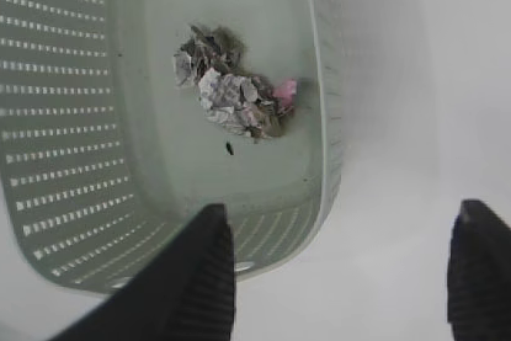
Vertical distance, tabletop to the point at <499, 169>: 0.0 cm.
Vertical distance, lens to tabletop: 33.6 cm.
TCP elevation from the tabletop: 21.7 cm.
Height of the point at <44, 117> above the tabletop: 6.0 cm.
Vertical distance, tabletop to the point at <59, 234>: 7.0 cm.
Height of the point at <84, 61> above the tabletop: 2.6 cm.
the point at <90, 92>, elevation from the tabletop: 2.5 cm.
